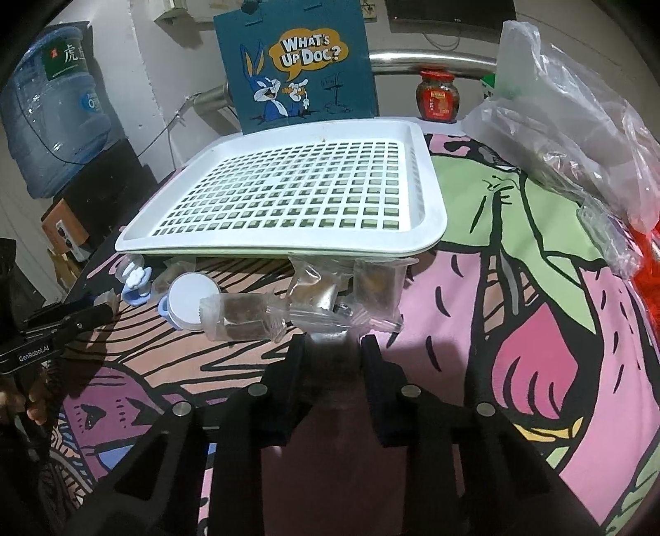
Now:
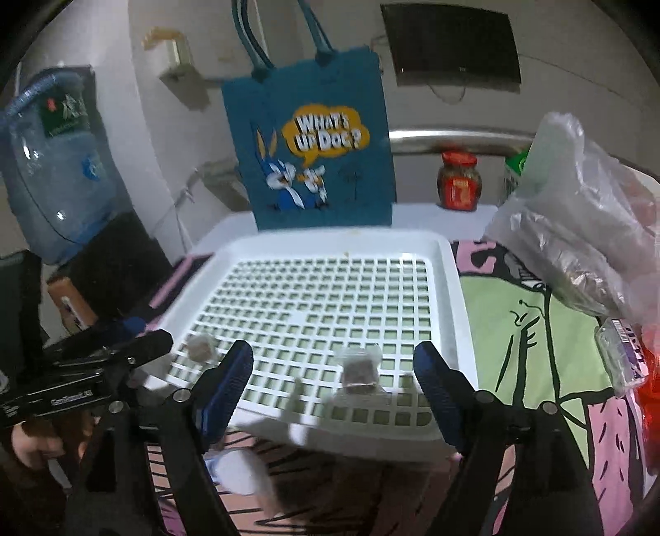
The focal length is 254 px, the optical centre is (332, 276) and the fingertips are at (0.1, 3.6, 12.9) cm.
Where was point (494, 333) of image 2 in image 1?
[466, 192]
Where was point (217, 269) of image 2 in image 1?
[202, 163]
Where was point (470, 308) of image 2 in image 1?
[440, 175]
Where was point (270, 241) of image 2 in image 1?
[253, 137]
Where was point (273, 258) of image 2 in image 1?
[256, 152]
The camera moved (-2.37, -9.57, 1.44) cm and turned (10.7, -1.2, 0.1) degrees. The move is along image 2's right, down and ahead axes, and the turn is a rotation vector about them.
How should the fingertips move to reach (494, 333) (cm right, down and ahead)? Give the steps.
Match in image 1: (466, 192)
Lens distortion: too large to triangulate
Estimated depth ≈ 20.4 cm
Right of the camera ≈ 15.7 cm
Down from the camera ≈ 5.5 cm
From the fingertips = (right, down, depth) − fingertips = (15.7, 5.5, 20.4) − (0.1, 3.6, 12.9) = (15.6, 1.9, 7.5) cm
If I closed now, would that point be between the fingertips? no
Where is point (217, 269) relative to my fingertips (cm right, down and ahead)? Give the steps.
Match in image 1: (202, 163)
Lens distortion: too large to triangulate
Estimated depth ≈ 33.5 cm
Right of the camera ≈ -16.3 cm
Down from the camera ≈ -1.0 cm
From the fingertips = (right, down, depth) − fingertips = (-16.3, -1.0, 33.5) − (0.1, 3.6, 12.9) = (-16.4, -4.6, 20.6) cm
If I closed now, would that point be between the fingertips? no
